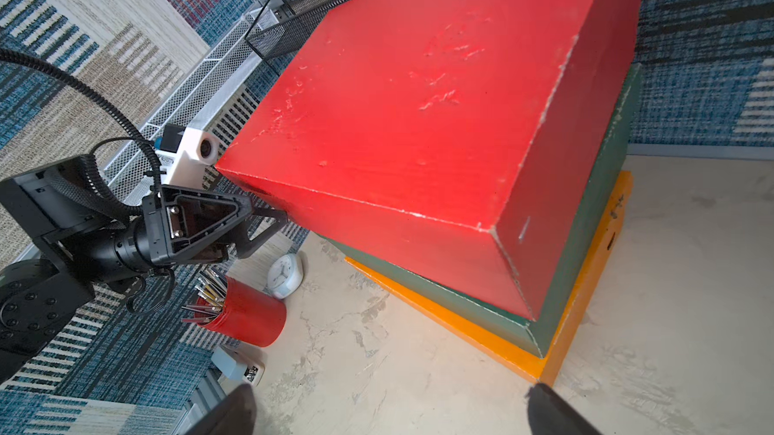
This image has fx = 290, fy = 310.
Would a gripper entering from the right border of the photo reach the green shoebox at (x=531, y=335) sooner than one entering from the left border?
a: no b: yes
b
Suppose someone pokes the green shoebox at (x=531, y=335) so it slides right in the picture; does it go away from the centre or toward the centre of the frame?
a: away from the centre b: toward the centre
a
